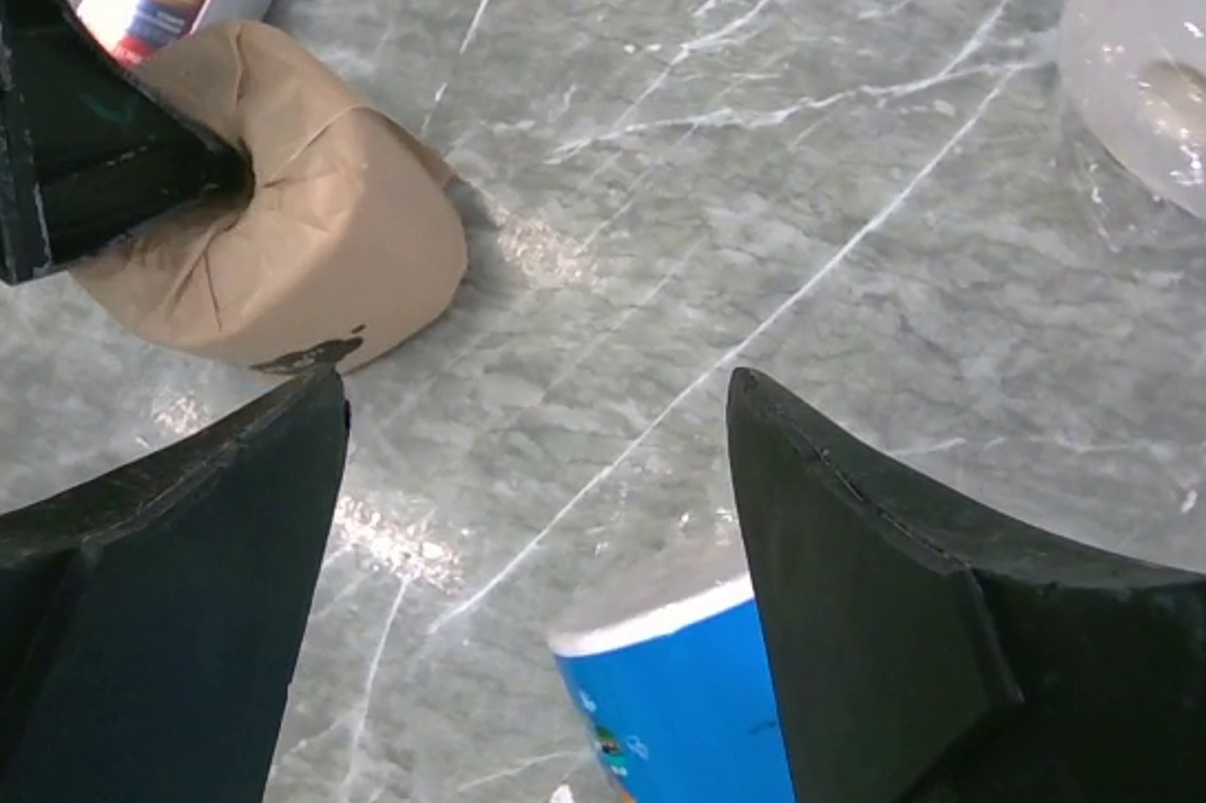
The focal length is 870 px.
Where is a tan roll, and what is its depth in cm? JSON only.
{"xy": [341, 255], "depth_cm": 27.1}
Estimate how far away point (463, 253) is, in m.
0.34
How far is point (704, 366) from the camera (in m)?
0.35
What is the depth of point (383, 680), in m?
0.35
